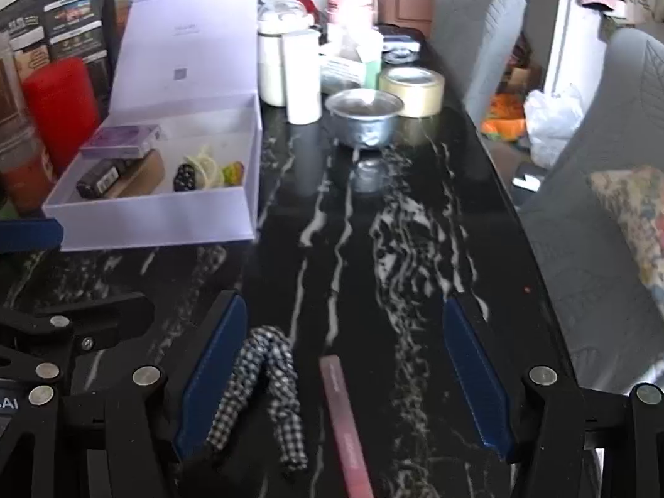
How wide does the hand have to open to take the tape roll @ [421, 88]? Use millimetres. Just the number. 96
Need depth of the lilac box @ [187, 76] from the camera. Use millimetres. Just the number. 493
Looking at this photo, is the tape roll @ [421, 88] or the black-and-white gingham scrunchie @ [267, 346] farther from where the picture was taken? tape roll
